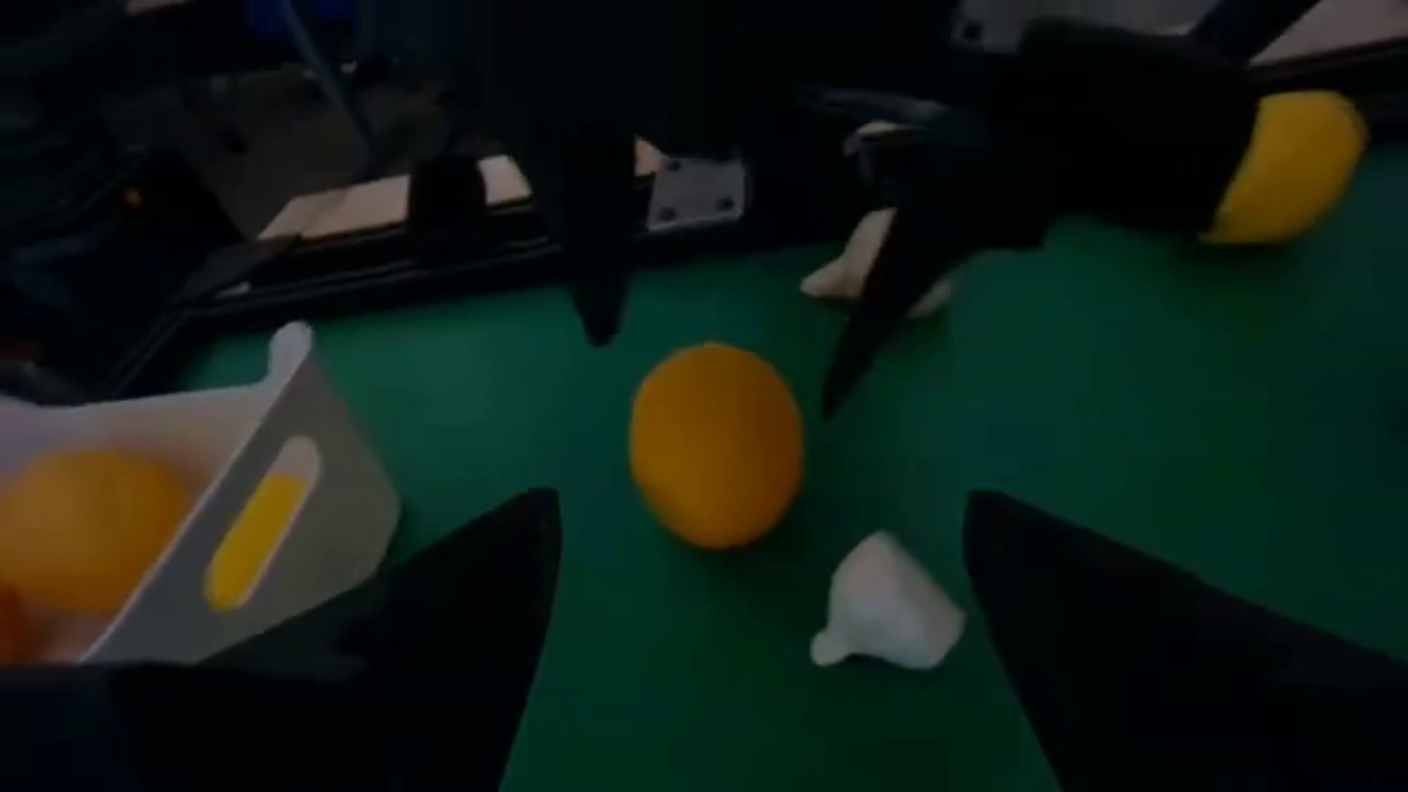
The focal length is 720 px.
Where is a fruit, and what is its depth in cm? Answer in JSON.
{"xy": [716, 416], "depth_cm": 21.0}
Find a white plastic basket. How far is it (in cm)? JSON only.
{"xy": [280, 416], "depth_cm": 21.4}
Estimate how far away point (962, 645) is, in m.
0.20
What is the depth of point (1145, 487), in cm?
21.8
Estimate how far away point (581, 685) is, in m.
0.21
